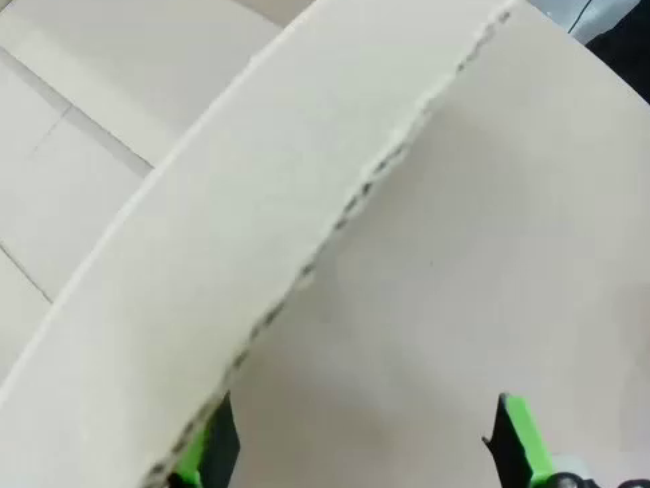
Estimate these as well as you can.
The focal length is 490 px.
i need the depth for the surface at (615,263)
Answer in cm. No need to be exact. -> about 27 cm
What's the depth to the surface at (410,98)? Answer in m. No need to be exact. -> about 0.16 m
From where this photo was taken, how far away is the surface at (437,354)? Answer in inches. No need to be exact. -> about 10 in
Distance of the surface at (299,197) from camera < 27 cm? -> yep
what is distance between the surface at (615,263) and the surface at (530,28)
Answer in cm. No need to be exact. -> about 18 cm
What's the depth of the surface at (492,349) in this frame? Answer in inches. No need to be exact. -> about 10 in
